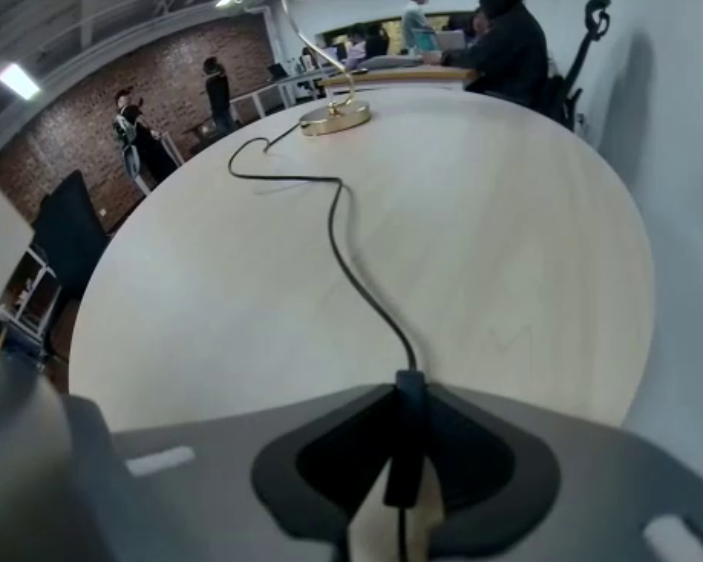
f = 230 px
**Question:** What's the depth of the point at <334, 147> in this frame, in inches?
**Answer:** 13.9 in.

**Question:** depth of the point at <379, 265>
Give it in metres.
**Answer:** 0.180 m.

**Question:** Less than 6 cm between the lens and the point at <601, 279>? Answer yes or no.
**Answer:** No.

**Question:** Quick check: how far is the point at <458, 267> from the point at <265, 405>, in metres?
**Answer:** 0.163 m.

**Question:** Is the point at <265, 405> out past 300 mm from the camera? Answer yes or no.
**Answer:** No.

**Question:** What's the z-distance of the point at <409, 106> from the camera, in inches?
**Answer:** 17.1 in.

